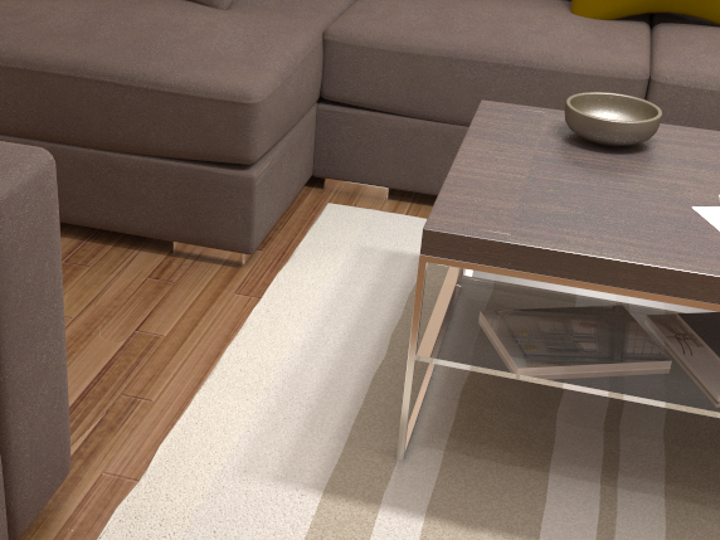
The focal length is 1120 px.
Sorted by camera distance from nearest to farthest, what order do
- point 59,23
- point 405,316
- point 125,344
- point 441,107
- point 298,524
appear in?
point 298,524, point 125,344, point 405,316, point 59,23, point 441,107

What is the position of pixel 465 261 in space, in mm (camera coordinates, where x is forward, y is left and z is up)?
(2188, -202, 17)

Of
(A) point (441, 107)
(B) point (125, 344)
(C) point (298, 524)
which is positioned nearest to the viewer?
(C) point (298, 524)

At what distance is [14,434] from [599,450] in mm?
1303

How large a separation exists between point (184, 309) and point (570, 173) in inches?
42.7

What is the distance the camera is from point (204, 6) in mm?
3503

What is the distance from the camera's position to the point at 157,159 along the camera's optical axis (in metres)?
3.11

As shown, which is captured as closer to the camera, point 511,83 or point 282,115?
point 282,115

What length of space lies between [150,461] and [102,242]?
43.1 inches

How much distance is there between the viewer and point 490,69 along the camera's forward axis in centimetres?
343

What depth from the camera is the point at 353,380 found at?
2.70 metres

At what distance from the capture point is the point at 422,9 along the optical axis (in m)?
3.70

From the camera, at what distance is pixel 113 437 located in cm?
242

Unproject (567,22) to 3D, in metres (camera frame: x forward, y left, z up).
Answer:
(3.67, -0.66, 0.80)

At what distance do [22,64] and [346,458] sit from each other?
149 cm

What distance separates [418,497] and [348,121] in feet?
5.31

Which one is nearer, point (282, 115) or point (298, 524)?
point (298, 524)

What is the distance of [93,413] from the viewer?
2.50 metres

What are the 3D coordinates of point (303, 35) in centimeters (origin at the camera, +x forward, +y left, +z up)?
(341, 17, 71)

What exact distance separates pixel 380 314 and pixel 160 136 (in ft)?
2.56

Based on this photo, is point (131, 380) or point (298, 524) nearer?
point (298, 524)

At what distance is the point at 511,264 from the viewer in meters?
2.17

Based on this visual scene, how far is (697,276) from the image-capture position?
6.88 ft
